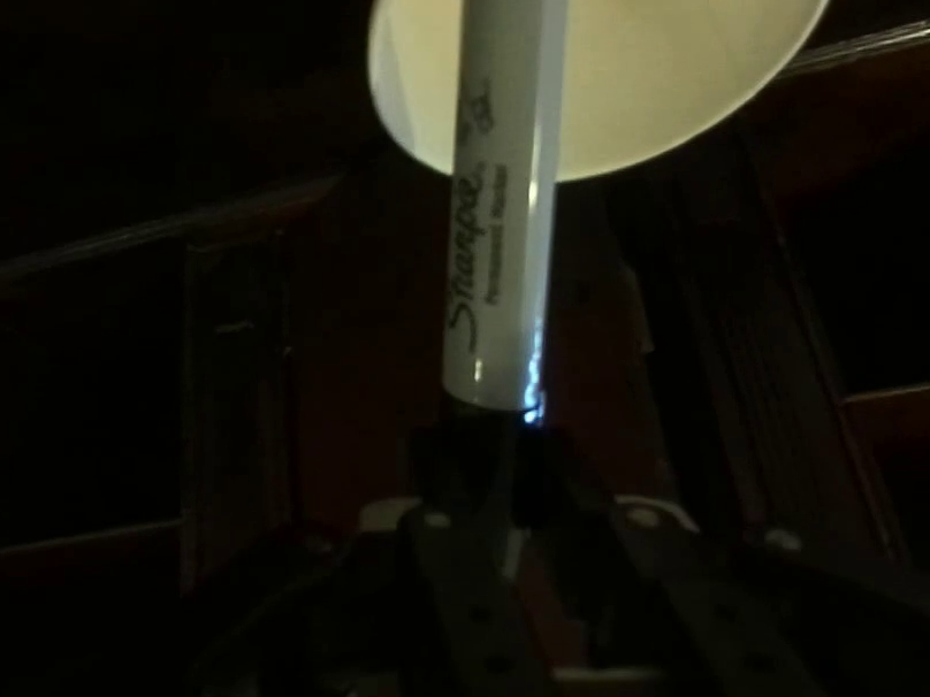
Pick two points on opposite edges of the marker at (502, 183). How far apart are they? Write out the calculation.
Physical size: about 1.7 cm
Endpoints: (453, 181), (555, 187)
Apparent size = sqrt((555 - 453)^2 + (187 - 181)^2) = 102 px
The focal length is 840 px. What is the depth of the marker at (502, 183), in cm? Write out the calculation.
Distance = focal length * physical size / apparent size = 840 * 1.7 / 102 = 14.0 cm
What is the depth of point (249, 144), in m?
0.346
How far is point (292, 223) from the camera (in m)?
0.378
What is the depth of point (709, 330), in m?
0.319
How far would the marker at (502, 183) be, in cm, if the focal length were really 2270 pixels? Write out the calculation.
Distance = focal length * physical size / apparent size = 2270 * 1.7 / 102 = 37.8 cm
